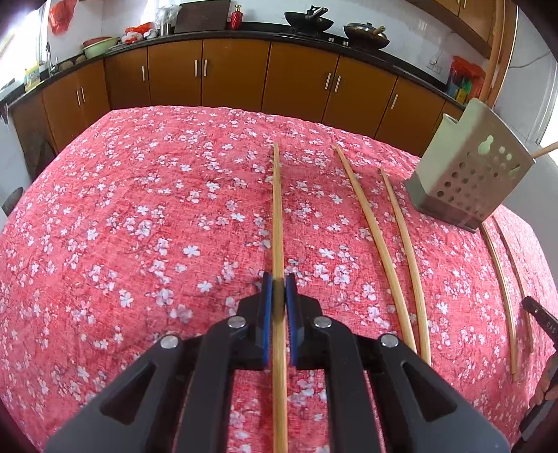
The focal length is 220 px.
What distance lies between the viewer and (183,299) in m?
0.115

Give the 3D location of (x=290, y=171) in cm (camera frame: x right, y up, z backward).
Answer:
(1.1, 5.4, -21.0)

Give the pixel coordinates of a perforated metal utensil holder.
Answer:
(466, 174)

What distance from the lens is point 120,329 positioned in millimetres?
93

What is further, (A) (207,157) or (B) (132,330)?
(A) (207,157)

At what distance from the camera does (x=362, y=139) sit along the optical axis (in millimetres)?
301

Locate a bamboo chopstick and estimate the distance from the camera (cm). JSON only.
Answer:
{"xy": [278, 209], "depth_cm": 16.6}

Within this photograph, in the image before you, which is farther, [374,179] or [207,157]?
[374,179]

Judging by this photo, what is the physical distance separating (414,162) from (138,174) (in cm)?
37.8

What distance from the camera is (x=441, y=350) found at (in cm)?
11.1

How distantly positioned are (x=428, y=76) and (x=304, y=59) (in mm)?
1311

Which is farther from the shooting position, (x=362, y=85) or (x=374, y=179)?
(x=362, y=85)

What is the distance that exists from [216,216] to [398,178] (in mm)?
226

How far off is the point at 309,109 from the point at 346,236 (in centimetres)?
125.8

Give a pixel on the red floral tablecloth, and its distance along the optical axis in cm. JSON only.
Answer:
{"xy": [137, 217], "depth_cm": 14.5}

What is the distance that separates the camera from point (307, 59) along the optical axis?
3.077 ft

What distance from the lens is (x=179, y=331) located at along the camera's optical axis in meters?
0.103

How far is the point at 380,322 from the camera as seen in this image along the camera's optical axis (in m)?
0.125

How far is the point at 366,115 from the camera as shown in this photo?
3.859 ft

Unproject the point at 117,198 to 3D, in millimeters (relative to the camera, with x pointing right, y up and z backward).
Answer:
(-143, 25, -153)
